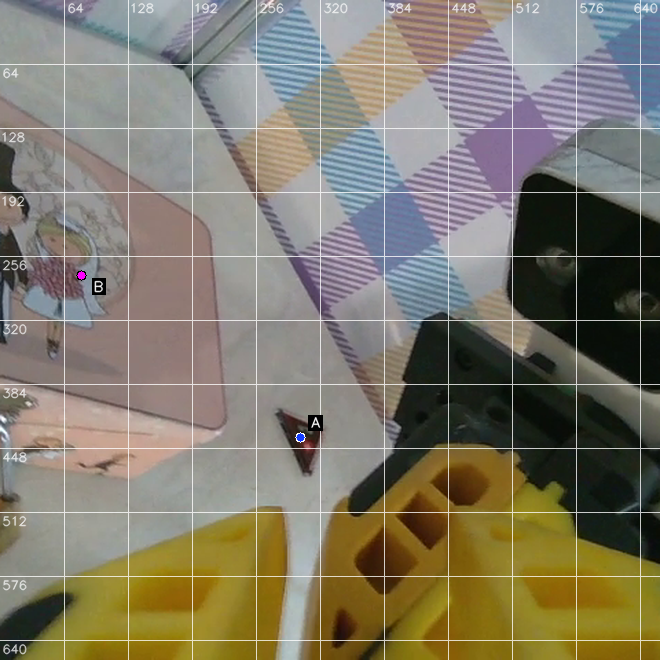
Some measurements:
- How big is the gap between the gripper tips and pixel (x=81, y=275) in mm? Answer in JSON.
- {"value_mm": 258}
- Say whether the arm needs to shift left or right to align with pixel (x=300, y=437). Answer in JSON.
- {"value": "left"}
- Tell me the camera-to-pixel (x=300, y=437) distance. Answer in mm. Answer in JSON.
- {"value_mm": 519}
